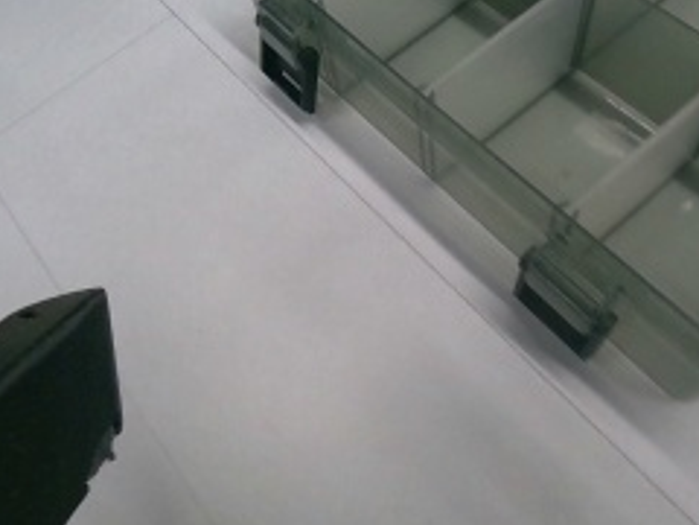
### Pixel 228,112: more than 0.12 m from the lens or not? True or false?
True.

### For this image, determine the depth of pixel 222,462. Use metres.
0.172 m.

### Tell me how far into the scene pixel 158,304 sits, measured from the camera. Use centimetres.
19.7 cm.

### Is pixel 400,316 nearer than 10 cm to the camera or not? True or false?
False.

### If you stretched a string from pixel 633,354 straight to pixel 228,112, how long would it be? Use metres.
0.153 m.

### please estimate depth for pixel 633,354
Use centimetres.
16.0 cm.

